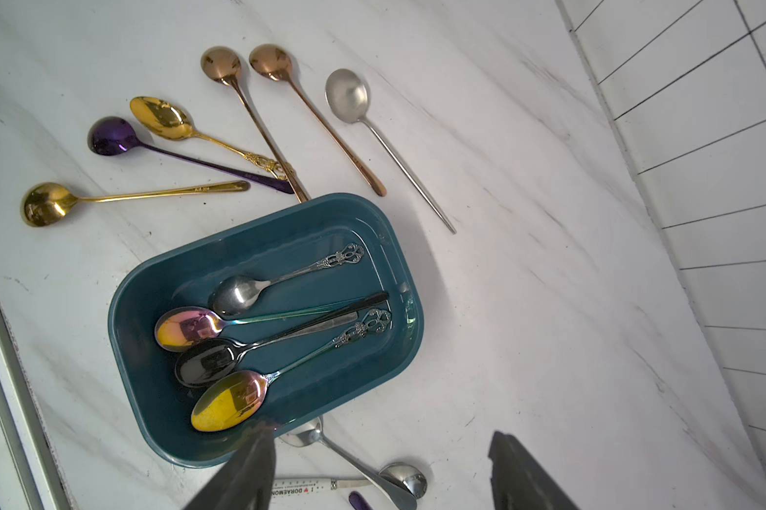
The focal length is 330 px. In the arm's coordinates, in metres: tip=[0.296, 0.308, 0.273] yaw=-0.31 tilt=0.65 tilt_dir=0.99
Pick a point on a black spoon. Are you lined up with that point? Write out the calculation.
Black spoon: at (205, 367)
Where the gripper would land if lowered straight down: (334, 358)
Offset right in the picture: about -0.120 m
Offset up in the picture: about -0.004 m
Picture right, in the arm's axes = (cos(yaw), sin(yaw)) = (cos(-0.31), sin(-0.31)) = (0.952, -0.305)
Picture up, in the arm's axes = (-sin(yaw), cos(yaw)) = (0.305, 0.952)
Move = offset right * picture right + offset up * picture up = -0.120 * (0.952, -0.305) + (-0.004) * (0.305, 0.952) = (-0.115, 0.033) m
New position = tip + move = (0.296, 0.308) + (-0.115, 0.033) = (0.181, 0.341) m
Distance to move = sqrt((-0.115)^2 + 0.033^2) = 0.120 m
Lined up (within 0.02 m)? 0.120 >= 0.02, so no
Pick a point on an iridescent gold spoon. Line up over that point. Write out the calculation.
Iridescent gold spoon: at (229, 402)
Where the gripper would land if lowered straight down: (334, 358)
Offset right in the picture: about -0.095 m
Offset up in the picture: about -0.032 m
Picture right, in the arm's axes = (cos(yaw), sin(yaw)) = (cos(-0.31), sin(-0.31)) = (0.952, -0.305)
Picture up, in the arm's axes = (-sin(yaw), cos(yaw)) = (0.305, 0.952)
Move = offset right * picture right + offset up * picture up = -0.095 * (0.952, -0.305) + (-0.032) * (0.305, 0.952) = (-0.100, -0.001) m
New position = tip + move = (0.296, 0.308) + (-0.100, -0.001) = (0.196, 0.307) m
Distance to move = sqrt((-0.100)^2 + (-0.001)^2) = 0.100 m
Lined up before moving (within 0.02 m)? 0.100 >= 0.02, so no
